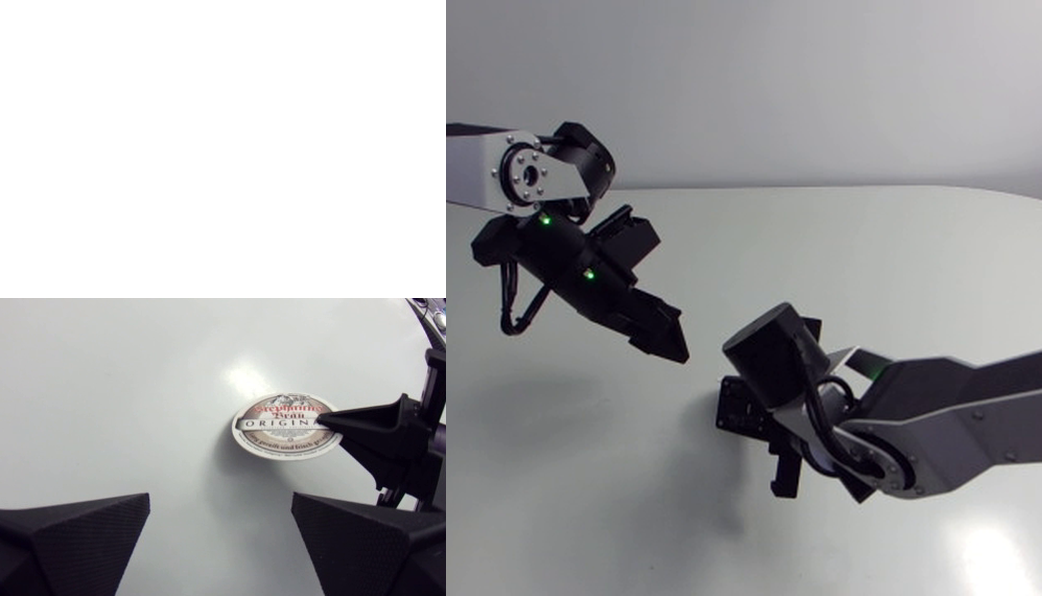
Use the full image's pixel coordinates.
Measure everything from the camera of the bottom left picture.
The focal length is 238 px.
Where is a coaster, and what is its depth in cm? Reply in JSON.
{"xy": [284, 430], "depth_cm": 19.3}
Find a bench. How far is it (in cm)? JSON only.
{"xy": [105, 371], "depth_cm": 21.4}
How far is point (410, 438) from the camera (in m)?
0.13
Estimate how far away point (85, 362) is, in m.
0.21
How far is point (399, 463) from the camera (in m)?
0.15
